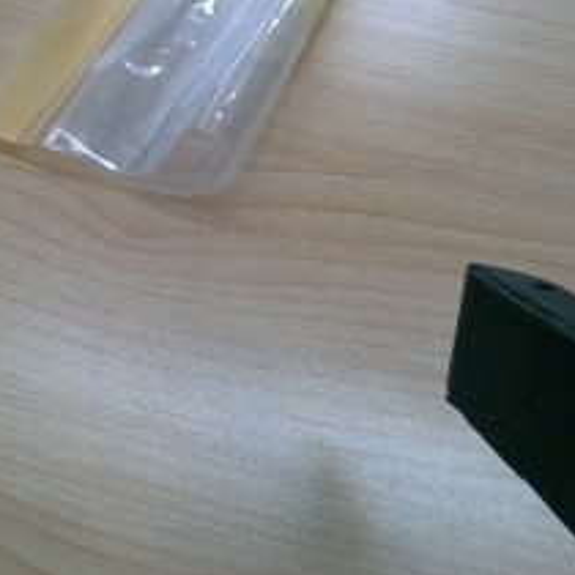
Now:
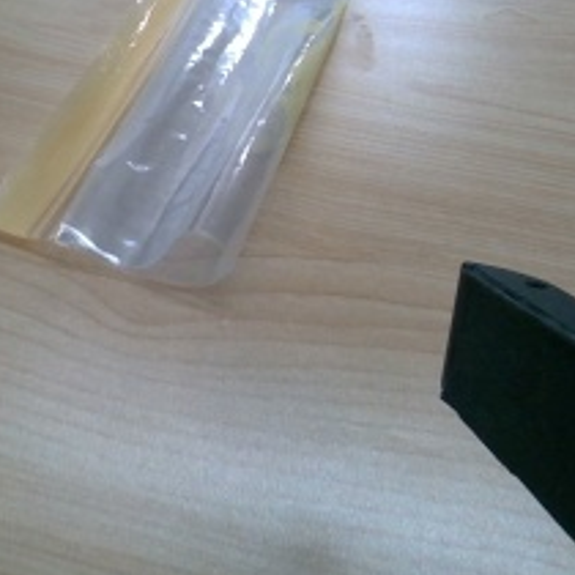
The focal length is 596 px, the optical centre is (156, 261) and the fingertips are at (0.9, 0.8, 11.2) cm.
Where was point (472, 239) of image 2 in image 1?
[500, 158]
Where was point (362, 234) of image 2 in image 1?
[381, 149]
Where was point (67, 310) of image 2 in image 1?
[59, 220]
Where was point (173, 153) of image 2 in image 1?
[177, 58]
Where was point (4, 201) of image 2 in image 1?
out of view
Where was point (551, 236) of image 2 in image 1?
out of view
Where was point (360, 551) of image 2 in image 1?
[370, 476]
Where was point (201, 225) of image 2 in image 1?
[204, 134]
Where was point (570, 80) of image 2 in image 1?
out of view
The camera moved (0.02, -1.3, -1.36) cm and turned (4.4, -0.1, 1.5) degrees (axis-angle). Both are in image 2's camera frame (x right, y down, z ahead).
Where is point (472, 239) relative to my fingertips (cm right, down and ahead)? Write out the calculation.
In image 1: (500, 158)
Lens distortion: small
Corrected for the turn = (500, 158) rotated by (-4.4, 0.1, -1.5) degrees = (495, 196)
Disparity in y = 196 - 239 = -43 px
Pixels from centre = 196 - 261 = -65 px
Depth = (focal length * move down - pixels from centre * move ahead) / disparity = (596 * (-1.3) - (-65) * (-1.36)) / (-43) = (-774.8 - 88.4) / (-43) = -863.2 / (-43) = 20.1 cm
Right of the camera = (x - centre x) * depth / focal length = (472 - 156) * 20.1 / 596 = 10.7 cm
Down from the camera = (y - centre y) * depth / focal length = (239 - 261) * 20.1 / 596 = -0.7 cm
Offset = (right, down, depth) - fingertips = (10.7, -0.7, 20.1) - (0.9, 0.8, 11.2) = (9.8, -1.5, 8.9) cm
If I closed now, would that point be between the fingertips? no
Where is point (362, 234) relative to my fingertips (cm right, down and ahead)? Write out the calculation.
In image 1: (381, 149)
Lens distortion: small
Corrected for the turn = (381, 149) rotated by (-4.4, 0.1, -1.5) degrees = (377, 190)
Disparity in y = 190 - 234 = -44 px
Pixels from centre = 190 - 261 = -71 px
Depth = (focal length * move down - pixels from centre * move ahead) / disparity = (596 * (-1.3) - (-71) * (-1.36)) / (-44) = (-774.8 - 96.56) / (-44) = -871.36 / (-44) = 19.8 cm
Right of the camera = (x - centre x) * depth / focal length = (362 - 156) * 19.8 / 596 = 6.8 cm
Down from the camera = (y - centre y) * depth / focal length = (234 - 261) * 19.8 / 596 = -0.9 cm
Offset = (right, down, depth) - fingertips = (6.8, -0.9, 19.8) - (0.9, 0.8, 11.2) = (5.9, -1.7, 8.6) cm
If I closed now, would that point be between the fingertips? no
